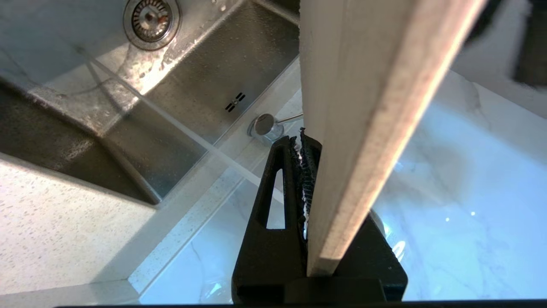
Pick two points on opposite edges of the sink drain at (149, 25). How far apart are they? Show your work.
Physical size ≈ 10.4 cm
Endpoints: (124, 25), (178, 25)
Size in the image = 178 − 124 = 54 px
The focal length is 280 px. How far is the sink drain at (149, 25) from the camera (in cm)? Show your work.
Depth = focal length × physical size / size in the image = 280 × 10.4 / 54 = 53.9 cm
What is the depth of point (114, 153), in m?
0.541
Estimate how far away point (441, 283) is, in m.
0.509
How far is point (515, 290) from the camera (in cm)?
49.7
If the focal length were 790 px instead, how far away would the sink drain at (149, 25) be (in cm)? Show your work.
Depth = focal length × physical size / size in the image = 790 × 10.4 / 54 = 152.1 cm
